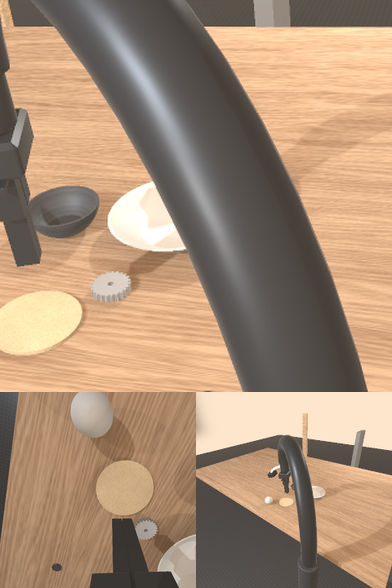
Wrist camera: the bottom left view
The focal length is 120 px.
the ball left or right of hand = left
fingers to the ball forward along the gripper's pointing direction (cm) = 3.5
